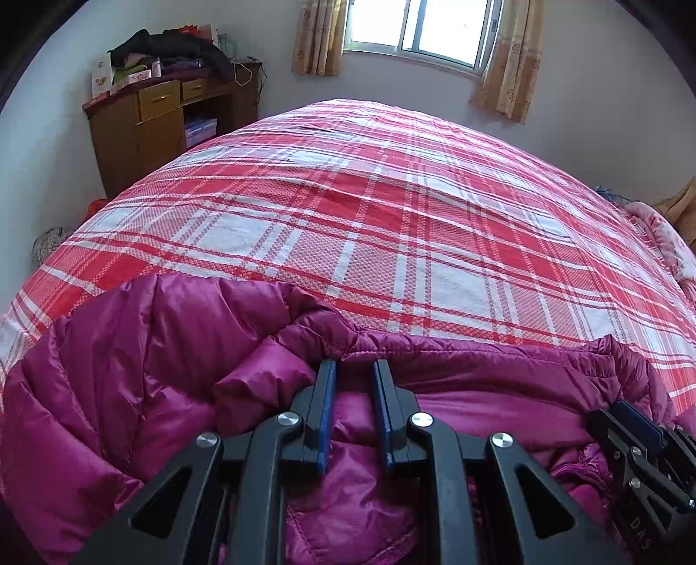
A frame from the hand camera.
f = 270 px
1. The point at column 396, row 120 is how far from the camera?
0.581 metres
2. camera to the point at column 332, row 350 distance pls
0.114 metres
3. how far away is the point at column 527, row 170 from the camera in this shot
0.487 metres
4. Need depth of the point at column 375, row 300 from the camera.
0.152 metres
